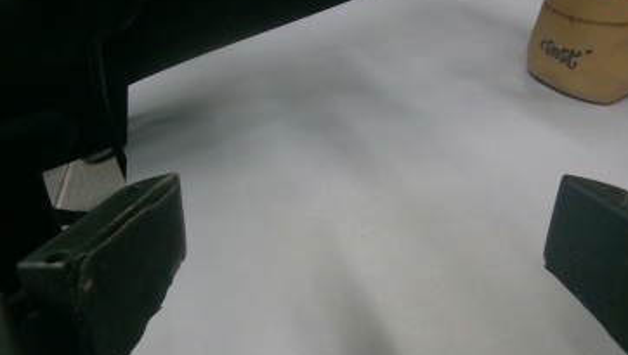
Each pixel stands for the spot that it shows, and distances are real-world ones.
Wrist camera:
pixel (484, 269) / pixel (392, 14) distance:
34.9 cm
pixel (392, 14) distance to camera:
44.0 cm
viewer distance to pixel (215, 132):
34.6 cm
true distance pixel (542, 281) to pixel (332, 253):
10.6 cm
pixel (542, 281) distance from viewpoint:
17.5 cm
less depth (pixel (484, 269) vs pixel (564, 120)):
pixel (484, 269)
